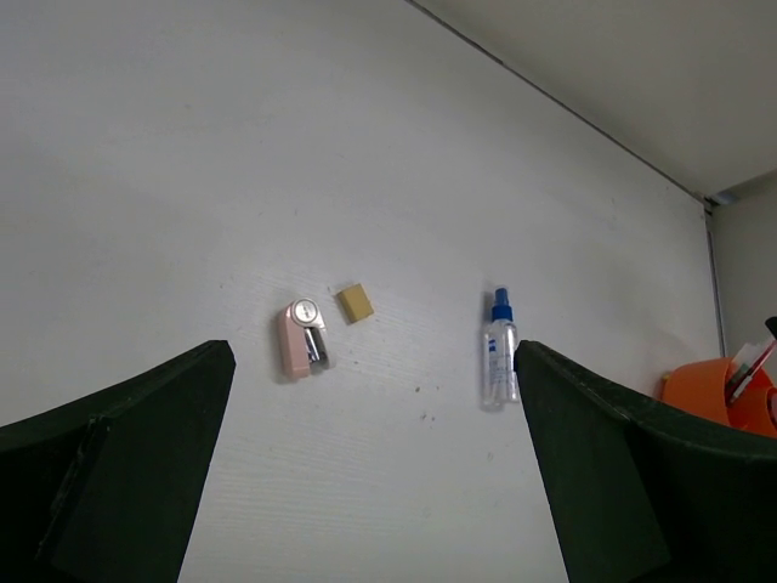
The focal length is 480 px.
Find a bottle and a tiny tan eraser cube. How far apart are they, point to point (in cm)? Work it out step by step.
Bottle: at (500, 337), depth ~ 51.0 cm
Tiny tan eraser cube: at (357, 306), depth ~ 44.4 cm
Gap in the image plane ~ 15.3 cm
Depth gap = 51.0 - 44.4 = 6.6 cm
Total distance = sqrt(gap in the image plane**2 + depth gap**2) = sqrt(15.3**2 + 6.6**2) = 16.7 cm
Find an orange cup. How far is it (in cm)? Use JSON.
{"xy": [695, 388], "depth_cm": 60.2}
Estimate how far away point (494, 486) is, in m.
0.481
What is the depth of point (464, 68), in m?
0.633
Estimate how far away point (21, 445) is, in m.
0.070
